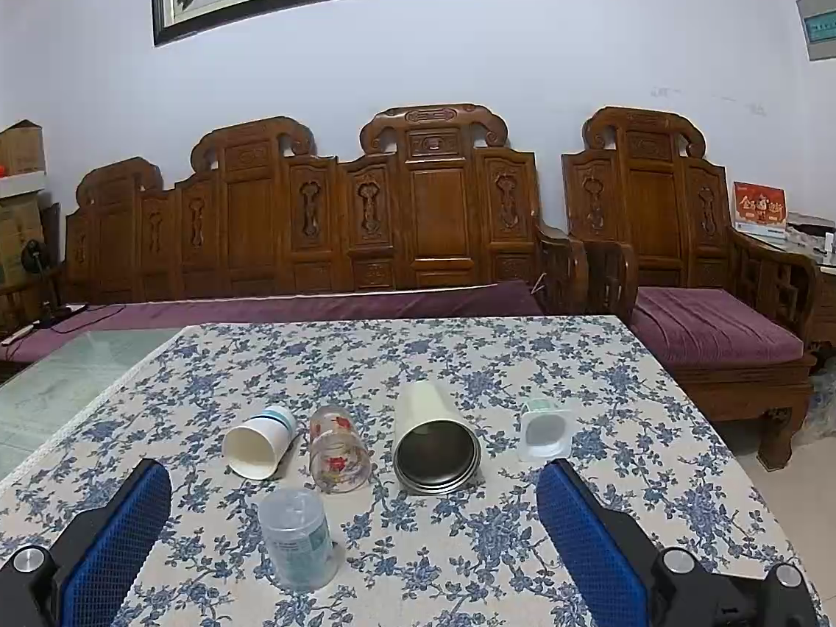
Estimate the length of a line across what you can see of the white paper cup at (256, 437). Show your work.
Real span ≈ 6.4 cm
Edges: (235, 426), (284, 452)
Span in pixels = √((284 − 235)² + (452 − 426)²) = 55 px
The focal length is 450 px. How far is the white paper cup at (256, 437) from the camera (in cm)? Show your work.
Depth = focal length × real span / span in pixels = 450 × 6.4 / 55 = 52.4 cm
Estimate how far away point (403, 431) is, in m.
0.444
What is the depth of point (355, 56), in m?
1.448
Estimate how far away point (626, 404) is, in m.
0.558
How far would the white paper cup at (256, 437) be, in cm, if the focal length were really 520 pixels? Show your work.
Depth = focal length × real span / span in pixels = 520 × 6.4 / 55 = 60.5 cm
